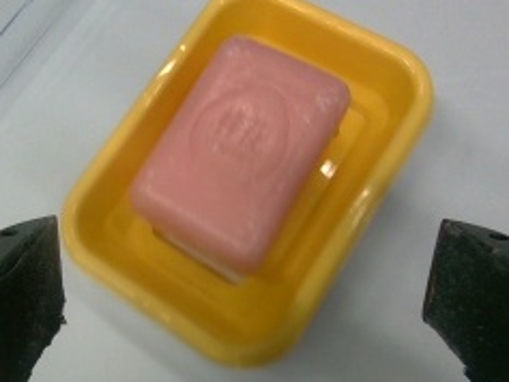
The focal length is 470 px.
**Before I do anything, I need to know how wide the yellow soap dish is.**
9.3 centimetres.

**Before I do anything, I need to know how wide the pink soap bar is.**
5.1 centimetres.

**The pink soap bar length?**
7.8 centimetres.

